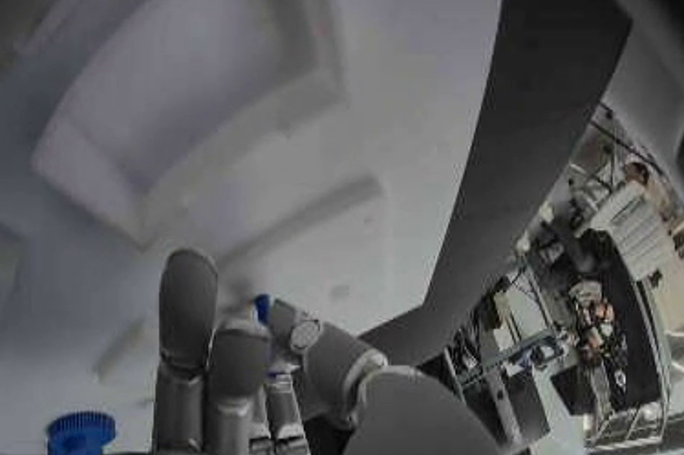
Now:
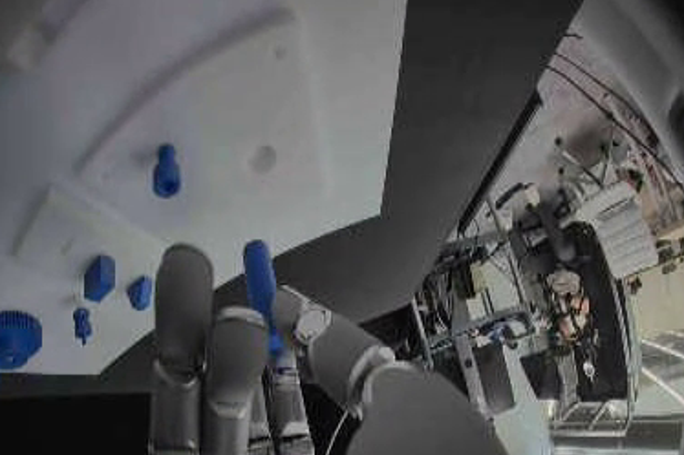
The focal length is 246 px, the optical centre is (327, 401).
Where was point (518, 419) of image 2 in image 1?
[554, 441]
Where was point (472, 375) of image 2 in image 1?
[504, 405]
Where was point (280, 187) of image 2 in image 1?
[348, 307]
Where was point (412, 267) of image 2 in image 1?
[447, 329]
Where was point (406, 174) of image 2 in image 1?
[448, 271]
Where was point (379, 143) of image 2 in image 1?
[430, 260]
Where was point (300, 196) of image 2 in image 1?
[363, 309]
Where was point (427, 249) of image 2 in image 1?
[460, 314]
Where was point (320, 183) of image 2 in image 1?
[380, 297]
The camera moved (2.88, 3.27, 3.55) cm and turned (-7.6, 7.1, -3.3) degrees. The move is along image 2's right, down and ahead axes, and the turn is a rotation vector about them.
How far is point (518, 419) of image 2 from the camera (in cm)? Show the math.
In image 1: (554, 441)
Lens distortion: too large to triangulate
Estimated depth ≈ 294.5 cm
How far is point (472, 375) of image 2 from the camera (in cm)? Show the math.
In image 1: (504, 405)
Lens distortion: too large to triangulate
Estimated depth ≈ 113.4 cm
